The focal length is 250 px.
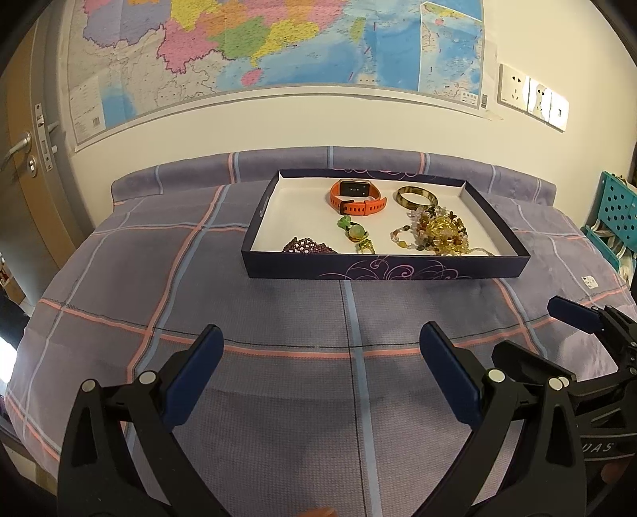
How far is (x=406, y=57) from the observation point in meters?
0.283

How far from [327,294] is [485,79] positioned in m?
0.479

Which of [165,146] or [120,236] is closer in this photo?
[120,236]

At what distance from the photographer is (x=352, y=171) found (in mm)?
334

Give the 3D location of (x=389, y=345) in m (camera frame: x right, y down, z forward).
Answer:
(0.050, 0.065, 0.166)

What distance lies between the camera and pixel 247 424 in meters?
0.121

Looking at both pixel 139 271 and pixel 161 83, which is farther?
pixel 161 83

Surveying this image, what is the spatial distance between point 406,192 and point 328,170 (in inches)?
4.75

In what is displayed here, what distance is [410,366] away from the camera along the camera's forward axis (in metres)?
0.152

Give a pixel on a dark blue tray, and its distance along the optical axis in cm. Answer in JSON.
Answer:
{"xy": [382, 271], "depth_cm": 20.8}

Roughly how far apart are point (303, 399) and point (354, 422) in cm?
3.6

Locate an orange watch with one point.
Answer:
[357,198]

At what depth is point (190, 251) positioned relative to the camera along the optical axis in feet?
0.794

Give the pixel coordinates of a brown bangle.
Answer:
[416, 196]

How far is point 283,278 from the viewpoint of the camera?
218mm

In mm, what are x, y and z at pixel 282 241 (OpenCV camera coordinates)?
(-40, -16, 254)

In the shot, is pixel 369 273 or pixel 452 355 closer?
pixel 452 355

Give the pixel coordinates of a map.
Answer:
(255,48)

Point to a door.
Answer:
(24, 167)

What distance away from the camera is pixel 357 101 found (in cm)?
34.2

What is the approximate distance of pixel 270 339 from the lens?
0.171 m

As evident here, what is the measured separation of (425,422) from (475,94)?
49.9cm

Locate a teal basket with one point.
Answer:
(615,215)
